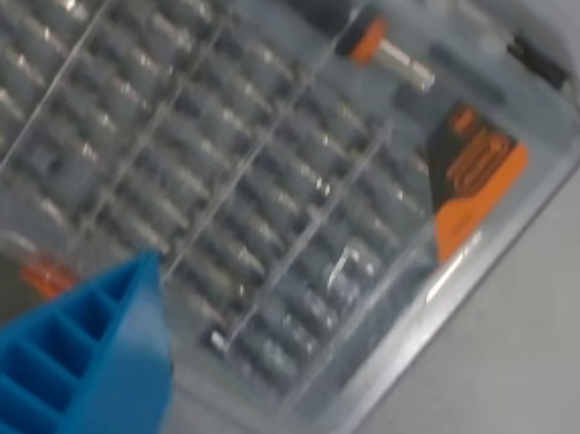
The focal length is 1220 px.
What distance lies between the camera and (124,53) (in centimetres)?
32.3

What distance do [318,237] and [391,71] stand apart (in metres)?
0.05

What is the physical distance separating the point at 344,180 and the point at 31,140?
8.3cm

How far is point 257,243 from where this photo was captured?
33.9 cm

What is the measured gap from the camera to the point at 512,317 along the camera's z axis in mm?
364

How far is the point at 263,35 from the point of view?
1.047ft

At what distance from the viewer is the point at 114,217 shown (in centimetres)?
33.9

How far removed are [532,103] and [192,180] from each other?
93 mm

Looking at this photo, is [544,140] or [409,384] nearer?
[544,140]

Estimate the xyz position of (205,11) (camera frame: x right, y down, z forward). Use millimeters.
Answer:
(-21, -52, 318)

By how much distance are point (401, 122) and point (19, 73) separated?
0.10 m

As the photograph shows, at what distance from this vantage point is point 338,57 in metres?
0.32

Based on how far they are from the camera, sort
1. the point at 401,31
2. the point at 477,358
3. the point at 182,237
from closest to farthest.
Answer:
the point at 401,31
the point at 182,237
the point at 477,358

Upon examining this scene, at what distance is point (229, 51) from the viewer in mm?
321

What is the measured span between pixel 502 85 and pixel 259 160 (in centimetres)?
6.8

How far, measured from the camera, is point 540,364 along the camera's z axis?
36.9cm

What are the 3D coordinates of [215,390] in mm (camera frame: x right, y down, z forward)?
(-22, 51, 357)

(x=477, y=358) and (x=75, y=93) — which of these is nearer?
(x=75, y=93)

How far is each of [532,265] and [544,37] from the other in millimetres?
68

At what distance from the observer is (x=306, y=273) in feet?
1.12

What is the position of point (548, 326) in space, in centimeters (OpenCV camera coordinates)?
(7.8, 3.3, 36.4)

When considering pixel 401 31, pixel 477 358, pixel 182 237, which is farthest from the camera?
pixel 477 358

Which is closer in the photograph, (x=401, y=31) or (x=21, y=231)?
(x=401, y=31)
